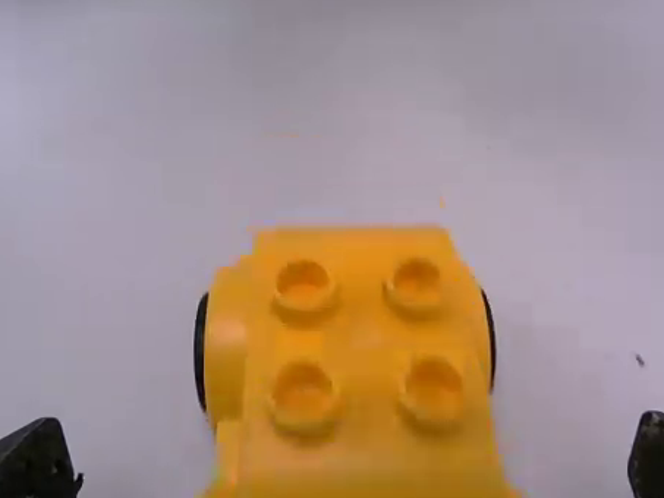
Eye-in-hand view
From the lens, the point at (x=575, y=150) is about 7.4 inches away.
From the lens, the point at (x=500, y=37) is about 9.0 inches away.
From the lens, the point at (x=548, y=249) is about 6.4 inches away.
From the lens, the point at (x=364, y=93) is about 8.1 inches away.
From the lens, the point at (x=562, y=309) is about 5.9 inches away.
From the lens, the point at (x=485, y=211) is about 6.7 inches away.
